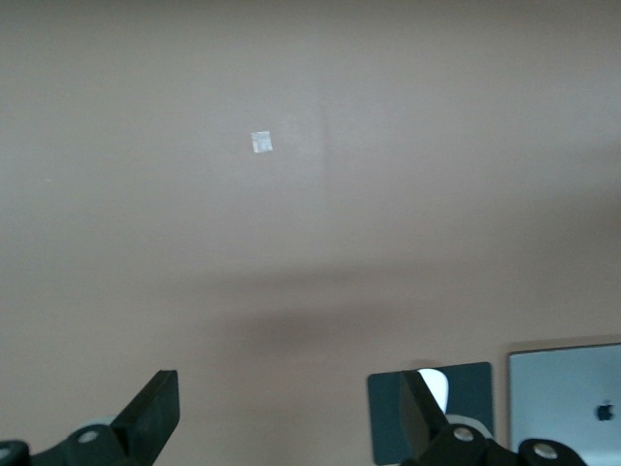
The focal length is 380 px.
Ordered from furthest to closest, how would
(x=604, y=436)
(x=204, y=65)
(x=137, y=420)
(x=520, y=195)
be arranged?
(x=604, y=436)
(x=520, y=195)
(x=204, y=65)
(x=137, y=420)

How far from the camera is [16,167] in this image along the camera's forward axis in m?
0.554

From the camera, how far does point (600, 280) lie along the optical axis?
59.7 cm

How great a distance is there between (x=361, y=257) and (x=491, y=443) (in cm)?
48.1

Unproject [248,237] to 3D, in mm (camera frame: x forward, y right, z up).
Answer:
(576, -99, 0)

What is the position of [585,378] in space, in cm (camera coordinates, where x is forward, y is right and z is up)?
(60.7, 44.3, -22.9)

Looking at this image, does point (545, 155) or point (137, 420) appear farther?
point (545, 155)

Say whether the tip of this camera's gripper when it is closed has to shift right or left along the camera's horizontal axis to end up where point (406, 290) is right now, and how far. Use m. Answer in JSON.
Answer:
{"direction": "right", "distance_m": 0.156}

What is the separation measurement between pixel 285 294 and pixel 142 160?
29.5 cm

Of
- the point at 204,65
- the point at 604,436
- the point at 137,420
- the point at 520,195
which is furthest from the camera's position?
the point at 604,436

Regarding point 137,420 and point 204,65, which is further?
point 204,65

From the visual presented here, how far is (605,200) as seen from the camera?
582mm

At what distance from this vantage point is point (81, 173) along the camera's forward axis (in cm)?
55.7

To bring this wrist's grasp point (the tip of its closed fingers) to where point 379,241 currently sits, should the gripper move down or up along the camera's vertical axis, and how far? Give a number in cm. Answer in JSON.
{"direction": "up", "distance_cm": 5.6}

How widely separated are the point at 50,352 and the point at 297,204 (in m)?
0.456

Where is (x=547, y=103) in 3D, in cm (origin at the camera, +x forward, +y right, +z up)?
(56.1, 35.2, 20.1)

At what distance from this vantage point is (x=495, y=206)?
0.579 meters

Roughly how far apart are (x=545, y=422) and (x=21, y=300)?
0.863 meters

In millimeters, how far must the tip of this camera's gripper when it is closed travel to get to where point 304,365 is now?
461

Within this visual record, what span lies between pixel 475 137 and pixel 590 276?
292 millimetres

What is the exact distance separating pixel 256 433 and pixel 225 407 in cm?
6.8

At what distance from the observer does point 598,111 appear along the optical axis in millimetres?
564

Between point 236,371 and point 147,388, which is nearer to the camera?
point 147,388

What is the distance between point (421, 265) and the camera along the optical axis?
0.588 metres

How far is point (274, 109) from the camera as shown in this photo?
553 mm

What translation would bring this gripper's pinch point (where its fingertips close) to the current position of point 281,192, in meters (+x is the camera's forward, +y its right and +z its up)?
(0.404, -0.037, 0.129)

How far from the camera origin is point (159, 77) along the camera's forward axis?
54.3 centimetres
